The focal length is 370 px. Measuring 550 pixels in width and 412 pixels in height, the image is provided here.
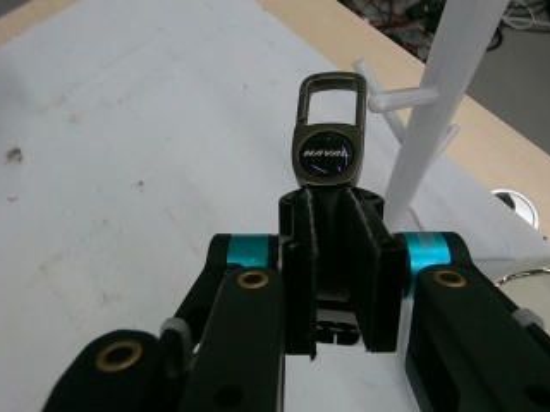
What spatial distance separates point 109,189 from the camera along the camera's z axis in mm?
382

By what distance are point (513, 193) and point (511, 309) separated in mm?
339

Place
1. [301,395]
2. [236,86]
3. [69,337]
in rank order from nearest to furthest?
1. [301,395]
2. [69,337]
3. [236,86]

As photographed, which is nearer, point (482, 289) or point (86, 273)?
point (482, 289)

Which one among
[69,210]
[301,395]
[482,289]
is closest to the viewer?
[482,289]

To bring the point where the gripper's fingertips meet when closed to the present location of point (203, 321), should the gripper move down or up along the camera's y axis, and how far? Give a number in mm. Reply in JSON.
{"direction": "down", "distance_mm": 17}

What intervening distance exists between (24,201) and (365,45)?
401mm

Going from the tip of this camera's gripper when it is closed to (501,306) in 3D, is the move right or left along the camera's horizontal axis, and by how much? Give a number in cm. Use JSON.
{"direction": "right", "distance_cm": 2.5}

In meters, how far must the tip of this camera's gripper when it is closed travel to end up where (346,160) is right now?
0.031

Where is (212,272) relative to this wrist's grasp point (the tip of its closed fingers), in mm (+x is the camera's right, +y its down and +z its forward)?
(-27, 9, -27)

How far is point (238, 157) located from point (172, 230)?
97mm

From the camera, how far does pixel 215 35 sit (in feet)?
1.487

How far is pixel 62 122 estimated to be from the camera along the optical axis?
42.5cm

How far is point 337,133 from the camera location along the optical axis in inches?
5.32

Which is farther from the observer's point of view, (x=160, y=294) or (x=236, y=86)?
(x=236, y=86)

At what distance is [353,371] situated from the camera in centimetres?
29.4

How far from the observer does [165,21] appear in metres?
0.474

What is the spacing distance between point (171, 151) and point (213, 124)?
5.3 cm

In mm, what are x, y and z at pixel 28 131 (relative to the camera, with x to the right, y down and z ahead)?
(-276, -84, 426)

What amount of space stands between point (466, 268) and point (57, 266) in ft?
1.218

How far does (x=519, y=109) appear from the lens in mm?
1079

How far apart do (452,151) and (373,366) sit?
0.225m

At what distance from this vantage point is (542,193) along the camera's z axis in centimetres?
34.9

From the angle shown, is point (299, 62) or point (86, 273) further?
point (299, 62)

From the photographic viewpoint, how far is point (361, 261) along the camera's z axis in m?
0.088

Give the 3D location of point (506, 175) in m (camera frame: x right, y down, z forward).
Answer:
(0.228, -0.030, 0.359)

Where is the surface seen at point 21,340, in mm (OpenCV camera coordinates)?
(-221, 118, 331)
